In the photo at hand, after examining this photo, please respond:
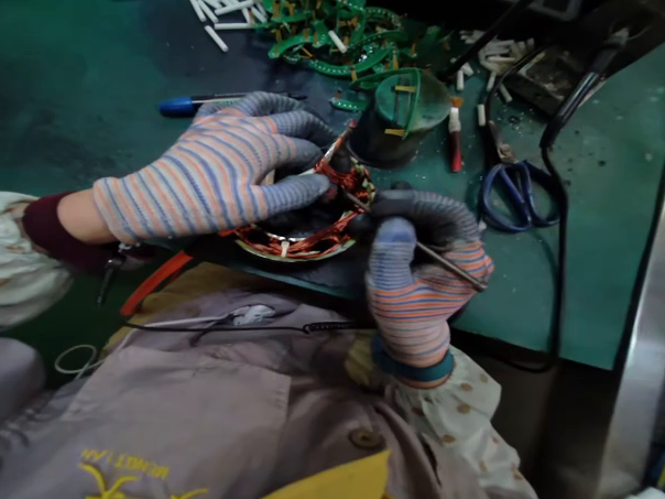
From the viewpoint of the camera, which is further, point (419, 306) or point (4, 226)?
point (419, 306)

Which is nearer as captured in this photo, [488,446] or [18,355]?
[18,355]

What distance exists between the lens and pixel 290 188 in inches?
7.67

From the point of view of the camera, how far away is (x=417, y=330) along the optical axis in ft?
0.802

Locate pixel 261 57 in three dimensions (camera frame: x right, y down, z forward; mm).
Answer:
(-70, -247, 332)

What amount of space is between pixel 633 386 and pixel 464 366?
7.57 inches

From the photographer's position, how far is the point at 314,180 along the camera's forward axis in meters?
0.210

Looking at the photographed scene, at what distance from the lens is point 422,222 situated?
0.205 metres

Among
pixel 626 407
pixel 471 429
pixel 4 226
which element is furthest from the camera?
pixel 626 407

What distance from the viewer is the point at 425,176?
34.9 cm

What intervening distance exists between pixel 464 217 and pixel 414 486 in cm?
20.8

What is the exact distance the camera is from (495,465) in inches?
12.19

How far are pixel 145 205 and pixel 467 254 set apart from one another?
0.574ft

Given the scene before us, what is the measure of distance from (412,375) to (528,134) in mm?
328

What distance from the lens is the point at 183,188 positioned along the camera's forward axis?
0.547ft

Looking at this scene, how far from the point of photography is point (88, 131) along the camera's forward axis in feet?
0.953

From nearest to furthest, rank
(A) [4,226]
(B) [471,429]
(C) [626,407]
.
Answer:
(A) [4,226]
(B) [471,429]
(C) [626,407]

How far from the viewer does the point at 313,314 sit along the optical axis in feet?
1.335

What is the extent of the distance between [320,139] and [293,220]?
0.381ft

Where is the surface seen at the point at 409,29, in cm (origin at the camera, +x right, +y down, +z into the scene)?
(7.6, -29.5, 36.4)

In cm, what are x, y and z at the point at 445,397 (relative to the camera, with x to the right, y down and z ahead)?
(8.5, 15.0, 28.2)

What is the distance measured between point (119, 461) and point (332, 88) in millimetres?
398
